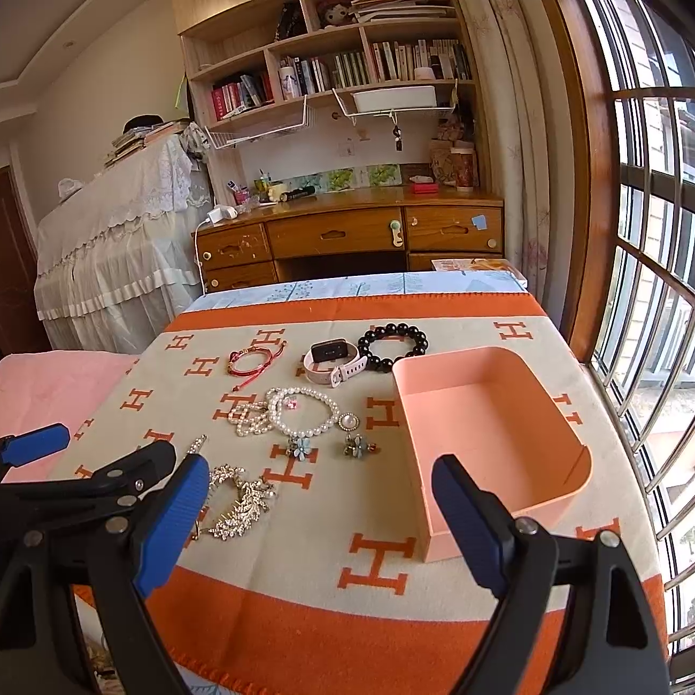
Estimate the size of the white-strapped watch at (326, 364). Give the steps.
Actual size ≈ 7.1 cm
Endpoints: (307, 377), (356, 346)
Apparent size = √((356 - 307)² + (377 - 346)²) = 58 px
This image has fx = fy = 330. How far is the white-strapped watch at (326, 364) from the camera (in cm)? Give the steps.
Depth = focal length · actual size / apparent size = 330 · 7.1 / 58 = 40.4 cm
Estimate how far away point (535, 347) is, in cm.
34.0
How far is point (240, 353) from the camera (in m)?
0.448
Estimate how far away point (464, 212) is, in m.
0.884
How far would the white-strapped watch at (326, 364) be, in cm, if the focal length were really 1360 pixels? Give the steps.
Depth = focal length · actual size / apparent size = 1360 · 7.1 / 58 = 166.5 cm
